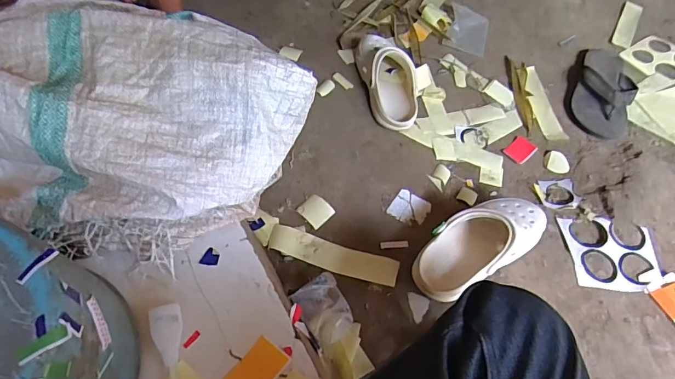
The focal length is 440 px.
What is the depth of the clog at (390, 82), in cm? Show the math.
Opposite edges: (371, 34), (404, 130)
Real size ≈ 19.9 cm
Apparent size = sqrt((404 - 371)^2 + (130 - 34)^2) = 102 px
Depth = focal length * real size / apparent size = 440 * 19.9 / 102 = 85.8 cm
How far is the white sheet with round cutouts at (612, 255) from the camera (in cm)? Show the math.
Opposite edges: (556, 218), (661, 277)
Real size ≈ 19.4 cm
Apparent size = sqrt((661 - 556)^2 + (277 - 218)^2) = 120 px
Depth = focal length * real size / apparent size = 440 * 19.4 / 120 = 71.1 cm
